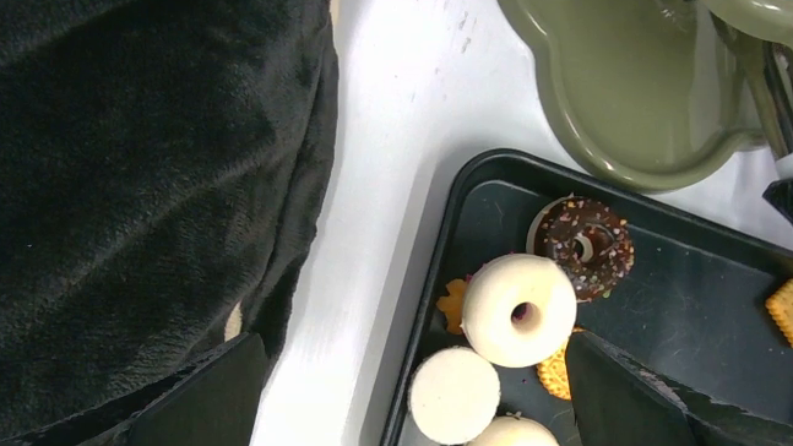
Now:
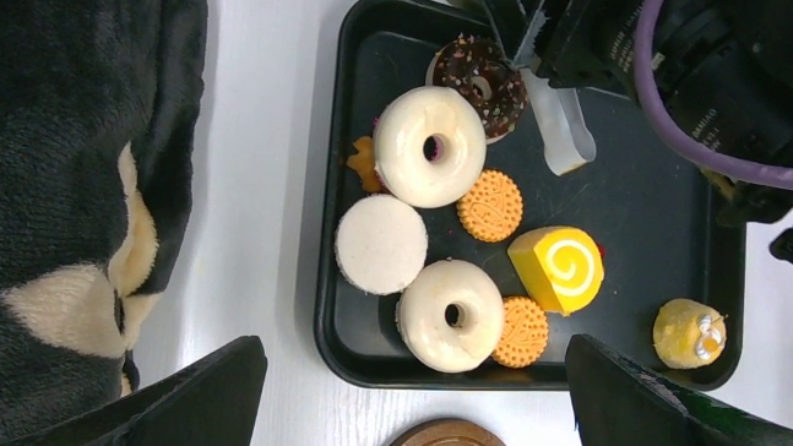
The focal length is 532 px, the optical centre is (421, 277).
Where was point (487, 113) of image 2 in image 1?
[582, 279]
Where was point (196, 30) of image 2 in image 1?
[319, 184]
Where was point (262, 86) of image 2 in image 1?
[371, 222]
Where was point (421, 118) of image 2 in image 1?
[514, 285]
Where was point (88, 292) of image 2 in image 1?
out of view
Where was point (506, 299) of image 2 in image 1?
out of view
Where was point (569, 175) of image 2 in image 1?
[661, 339]
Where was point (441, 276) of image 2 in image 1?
[507, 434]
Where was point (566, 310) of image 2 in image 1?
out of view
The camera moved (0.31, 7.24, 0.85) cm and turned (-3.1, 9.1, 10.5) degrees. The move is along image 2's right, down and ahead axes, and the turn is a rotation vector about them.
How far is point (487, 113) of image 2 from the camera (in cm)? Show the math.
In image 1: (582, 279)
Lens distortion: small
With the camera's turn undone = (582, 279) rotated by (3.1, -9.1, -10.5) degrees = (489, 230)
Disparity in y = 230 - 113 = 117 px
Pixels from centre = 230 - 277 = -47 px
Depth = (focal length × move down - pixels from centre × move ahead) / disparity = (532 × 7.24 - (-47) × 0.85) / 117 = (3851.68 - (-39.95)) / 117 = 3891.63 / 117 = 33.3 cm
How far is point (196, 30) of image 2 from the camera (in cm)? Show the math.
In image 1: (319, 184)
Lens distortion: small
With the camera's turn undone = (319, 184) rotated by (3.1, -9.1, -10.5) degrees = (207, 178)
Disparity in y = 178 - 30 = 148 px
Pixels from centre = 178 - 277 = -99 px
Depth = (focal length × move down - pixels from centre × move ahead) / disparity = (532 × 7.24 - (-99) × 0.85) / 148 = (3851.68 - (-84.15)) / 148 = 3935.83 / 148 = 26.6 cm
